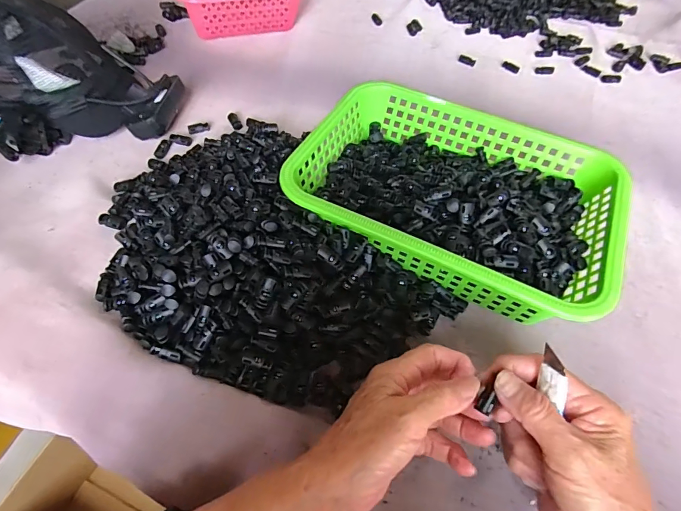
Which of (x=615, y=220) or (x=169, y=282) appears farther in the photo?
(x=615, y=220)

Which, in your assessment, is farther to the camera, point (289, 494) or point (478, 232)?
point (478, 232)

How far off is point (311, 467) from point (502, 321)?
240mm

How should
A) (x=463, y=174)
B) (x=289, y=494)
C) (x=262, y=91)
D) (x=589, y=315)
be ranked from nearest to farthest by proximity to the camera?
(x=289, y=494) → (x=589, y=315) → (x=463, y=174) → (x=262, y=91)

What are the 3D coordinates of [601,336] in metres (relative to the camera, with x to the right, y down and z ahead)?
(0.242, 0.075, 0.397)

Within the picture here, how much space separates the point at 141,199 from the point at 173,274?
12.7 cm

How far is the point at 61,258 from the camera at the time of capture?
0.370 meters

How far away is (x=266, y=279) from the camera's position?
0.332 m

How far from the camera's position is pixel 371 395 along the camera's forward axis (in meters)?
0.253

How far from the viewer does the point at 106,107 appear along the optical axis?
479mm

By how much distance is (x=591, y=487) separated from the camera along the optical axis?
0.230m

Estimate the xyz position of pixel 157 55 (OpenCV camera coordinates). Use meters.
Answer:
(-0.293, -0.319, 0.624)

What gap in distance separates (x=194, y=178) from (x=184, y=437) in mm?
255

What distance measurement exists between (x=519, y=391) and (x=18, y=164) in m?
0.569

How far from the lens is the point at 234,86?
0.596m

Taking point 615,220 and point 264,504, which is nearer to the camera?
point 264,504

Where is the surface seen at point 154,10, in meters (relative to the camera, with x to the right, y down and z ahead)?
(-0.348, -0.457, 0.728)

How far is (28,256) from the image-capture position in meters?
0.365

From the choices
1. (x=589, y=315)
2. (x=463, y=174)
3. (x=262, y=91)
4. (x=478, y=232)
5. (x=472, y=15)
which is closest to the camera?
(x=589, y=315)

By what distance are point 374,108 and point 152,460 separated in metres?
0.425

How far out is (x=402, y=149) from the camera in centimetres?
48.3

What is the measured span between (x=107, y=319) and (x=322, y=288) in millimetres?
193

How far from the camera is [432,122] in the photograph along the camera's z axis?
479 millimetres
